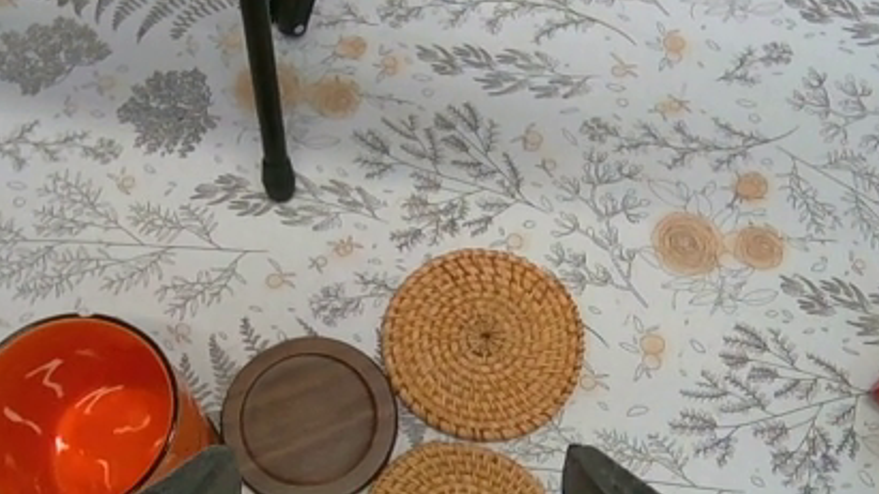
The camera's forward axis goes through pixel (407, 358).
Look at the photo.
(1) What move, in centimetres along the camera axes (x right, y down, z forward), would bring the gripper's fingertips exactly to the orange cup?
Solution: -15.8, 0.8, 25.5
